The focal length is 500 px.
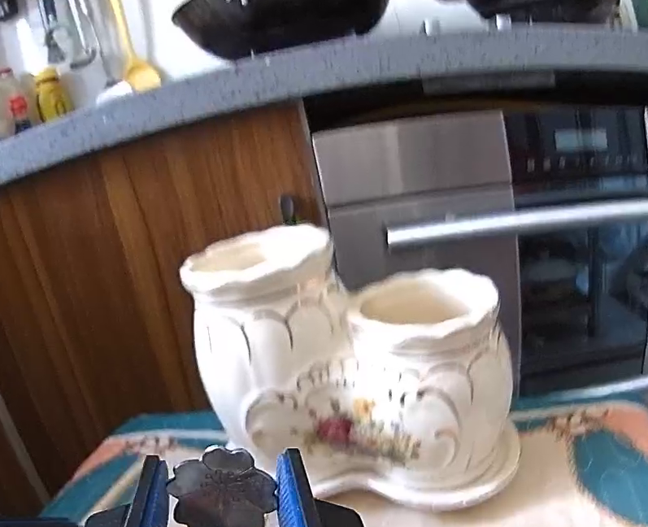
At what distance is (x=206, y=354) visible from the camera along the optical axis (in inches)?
9.98

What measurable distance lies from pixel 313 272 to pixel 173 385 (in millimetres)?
377

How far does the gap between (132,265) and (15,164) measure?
174 millimetres

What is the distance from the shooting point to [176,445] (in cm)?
35.1

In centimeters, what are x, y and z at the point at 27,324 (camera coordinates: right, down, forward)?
(-36.0, 6.5, 53.1)

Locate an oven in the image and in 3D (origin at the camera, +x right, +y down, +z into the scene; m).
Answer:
[589, 233], at (0.303, -0.044, 0.512)

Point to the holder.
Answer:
(354, 370)

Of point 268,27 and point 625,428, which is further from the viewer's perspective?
point 268,27

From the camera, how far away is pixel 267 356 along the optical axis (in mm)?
239

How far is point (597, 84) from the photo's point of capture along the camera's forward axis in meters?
0.542

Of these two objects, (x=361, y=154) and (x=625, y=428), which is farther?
(x=361, y=154)

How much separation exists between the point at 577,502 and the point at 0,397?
66.9cm

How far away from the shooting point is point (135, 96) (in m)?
0.443

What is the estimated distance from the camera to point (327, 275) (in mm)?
258

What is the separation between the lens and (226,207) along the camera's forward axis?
503 millimetres

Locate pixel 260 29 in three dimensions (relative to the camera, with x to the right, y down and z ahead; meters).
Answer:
(-0.075, -0.335, 0.655)

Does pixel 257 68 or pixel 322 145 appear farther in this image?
pixel 322 145

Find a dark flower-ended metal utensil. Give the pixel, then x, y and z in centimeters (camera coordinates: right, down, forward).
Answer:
[222,493], at (-2.3, 5.5, 10.9)

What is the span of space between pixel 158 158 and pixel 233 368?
0.317 m

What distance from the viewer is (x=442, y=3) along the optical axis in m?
0.961
